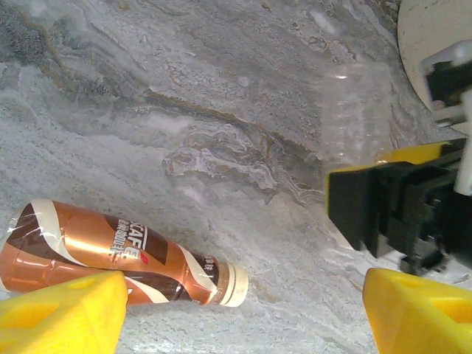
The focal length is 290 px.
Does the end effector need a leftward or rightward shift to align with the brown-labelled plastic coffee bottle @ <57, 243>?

It's left for the brown-labelled plastic coffee bottle @ <57, 243>.

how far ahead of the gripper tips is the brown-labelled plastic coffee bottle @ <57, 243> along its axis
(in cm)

Still 6.4 centimetres.

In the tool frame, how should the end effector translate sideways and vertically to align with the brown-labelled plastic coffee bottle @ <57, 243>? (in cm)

The in-plane displacement from the gripper axis to the brown-labelled plastic coffee bottle @ <57, 243> amounts to 10.8 centimetres left and 3.4 centimetres down.

